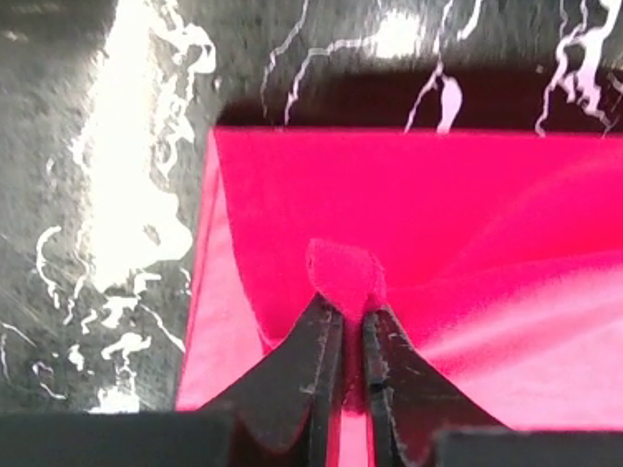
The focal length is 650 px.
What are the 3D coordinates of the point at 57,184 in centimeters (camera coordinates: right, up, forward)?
(-10.2, 2.0, 26.8)

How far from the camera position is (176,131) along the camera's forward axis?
10.22 inches

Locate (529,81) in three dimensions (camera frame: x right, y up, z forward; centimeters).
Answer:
(8.9, 6.2, 25.6)

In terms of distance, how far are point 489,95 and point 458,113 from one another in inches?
0.58

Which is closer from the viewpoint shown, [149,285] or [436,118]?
[436,118]

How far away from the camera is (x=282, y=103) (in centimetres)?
25.6

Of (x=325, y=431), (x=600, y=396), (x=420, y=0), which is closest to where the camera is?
(x=325, y=431)

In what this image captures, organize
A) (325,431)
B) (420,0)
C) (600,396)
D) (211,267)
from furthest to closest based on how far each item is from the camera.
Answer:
(600,396), (211,267), (420,0), (325,431)

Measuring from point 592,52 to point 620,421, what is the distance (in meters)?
0.195

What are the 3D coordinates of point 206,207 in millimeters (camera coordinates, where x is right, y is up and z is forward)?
(-44, 11, 276)

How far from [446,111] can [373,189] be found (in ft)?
0.151

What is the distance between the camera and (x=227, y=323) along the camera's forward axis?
298 millimetres

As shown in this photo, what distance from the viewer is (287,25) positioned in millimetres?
243

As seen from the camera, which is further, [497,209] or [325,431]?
[497,209]

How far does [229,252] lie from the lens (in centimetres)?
28.3

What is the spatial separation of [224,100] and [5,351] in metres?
0.157

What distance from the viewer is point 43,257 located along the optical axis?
0.928 feet

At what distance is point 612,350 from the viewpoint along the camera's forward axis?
308mm

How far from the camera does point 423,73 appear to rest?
25.3 centimetres

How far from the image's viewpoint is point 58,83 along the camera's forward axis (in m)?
0.249

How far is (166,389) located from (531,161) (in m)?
0.201

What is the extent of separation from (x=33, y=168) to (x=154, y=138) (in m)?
0.050

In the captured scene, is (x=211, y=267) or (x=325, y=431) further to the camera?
(x=211, y=267)
